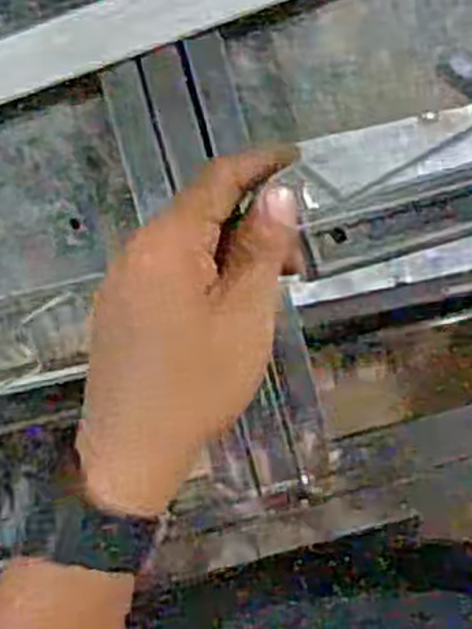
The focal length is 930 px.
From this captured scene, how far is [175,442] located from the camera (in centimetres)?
36.7

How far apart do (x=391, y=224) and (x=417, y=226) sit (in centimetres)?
1.8

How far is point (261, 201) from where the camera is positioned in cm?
39.1

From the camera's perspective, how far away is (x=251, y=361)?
0.380 meters

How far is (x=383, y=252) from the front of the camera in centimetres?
63.4

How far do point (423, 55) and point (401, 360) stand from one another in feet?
0.700

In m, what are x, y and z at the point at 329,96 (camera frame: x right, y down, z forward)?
(0.065, -0.149, 0.645)

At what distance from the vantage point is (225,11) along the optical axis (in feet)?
2.028

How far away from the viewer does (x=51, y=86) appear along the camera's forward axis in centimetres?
63.2

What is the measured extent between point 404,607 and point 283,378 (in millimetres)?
167

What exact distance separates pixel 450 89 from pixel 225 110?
0.159m

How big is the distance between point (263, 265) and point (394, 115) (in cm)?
30.5

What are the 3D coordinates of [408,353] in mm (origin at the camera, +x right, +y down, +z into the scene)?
(118, 27, 630)

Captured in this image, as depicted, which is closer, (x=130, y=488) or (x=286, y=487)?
(x=130, y=488)

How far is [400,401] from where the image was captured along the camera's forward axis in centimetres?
62.3

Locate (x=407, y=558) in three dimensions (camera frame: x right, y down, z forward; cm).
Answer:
(11.1, 15.9, 59.5)

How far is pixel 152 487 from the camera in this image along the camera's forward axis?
361mm

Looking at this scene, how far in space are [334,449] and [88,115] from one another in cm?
27.6

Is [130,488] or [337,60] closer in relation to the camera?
[130,488]

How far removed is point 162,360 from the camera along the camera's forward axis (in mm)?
367

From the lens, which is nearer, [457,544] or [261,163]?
[261,163]
